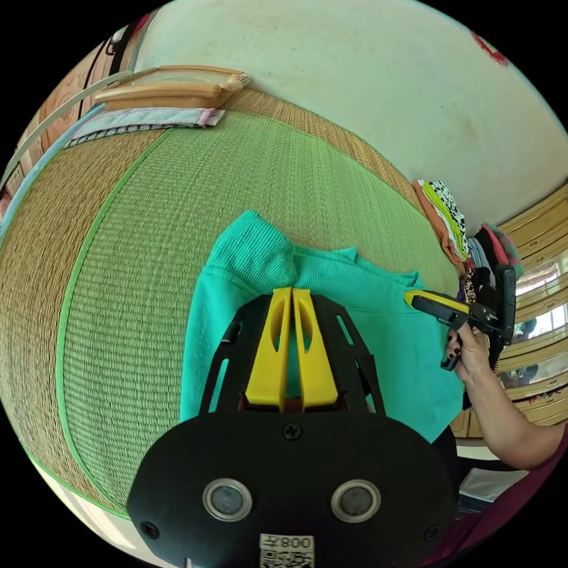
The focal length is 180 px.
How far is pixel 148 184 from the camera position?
0.193m

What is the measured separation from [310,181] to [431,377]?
0.516m

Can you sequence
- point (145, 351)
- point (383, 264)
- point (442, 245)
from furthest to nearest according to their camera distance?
point (442, 245)
point (383, 264)
point (145, 351)

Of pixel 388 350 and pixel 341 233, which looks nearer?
pixel 388 350

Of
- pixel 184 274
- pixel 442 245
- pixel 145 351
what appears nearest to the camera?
pixel 145 351

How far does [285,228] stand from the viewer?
27.0 cm

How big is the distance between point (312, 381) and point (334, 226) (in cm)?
30.9

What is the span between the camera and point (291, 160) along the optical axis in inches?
13.59

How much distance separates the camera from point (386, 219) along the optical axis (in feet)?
1.441

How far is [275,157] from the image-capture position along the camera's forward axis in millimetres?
326

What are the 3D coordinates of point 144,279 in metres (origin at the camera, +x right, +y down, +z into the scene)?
(-0.151, -0.007, 0.159)

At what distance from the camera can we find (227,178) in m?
0.254

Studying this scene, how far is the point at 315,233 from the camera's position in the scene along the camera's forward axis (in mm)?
294

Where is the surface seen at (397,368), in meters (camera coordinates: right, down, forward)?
(0.201, 0.147, 0.252)

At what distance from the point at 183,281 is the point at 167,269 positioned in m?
0.024

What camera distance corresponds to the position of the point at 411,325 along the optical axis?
0.309 meters

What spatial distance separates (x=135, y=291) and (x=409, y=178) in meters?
1.268

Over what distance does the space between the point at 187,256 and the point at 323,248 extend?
20.5cm

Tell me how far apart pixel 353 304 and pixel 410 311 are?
177 mm

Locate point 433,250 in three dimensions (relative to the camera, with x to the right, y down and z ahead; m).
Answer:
(0.617, -0.148, 0.577)

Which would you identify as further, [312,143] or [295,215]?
[312,143]

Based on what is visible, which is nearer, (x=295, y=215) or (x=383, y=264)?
(x=295, y=215)

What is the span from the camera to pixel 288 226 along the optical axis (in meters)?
0.273
